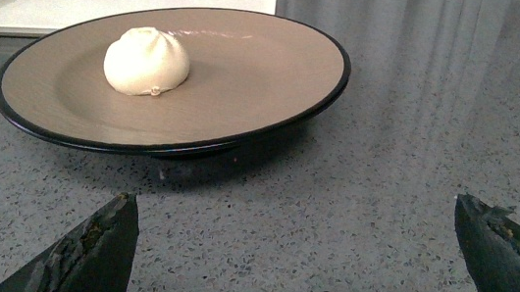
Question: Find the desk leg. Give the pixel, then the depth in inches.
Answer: Not found

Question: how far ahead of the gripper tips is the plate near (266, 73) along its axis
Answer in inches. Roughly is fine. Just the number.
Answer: 8

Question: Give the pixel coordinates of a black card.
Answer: No black card visible

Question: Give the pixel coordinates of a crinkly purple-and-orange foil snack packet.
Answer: Crinkly purple-and-orange foil snack packet not found

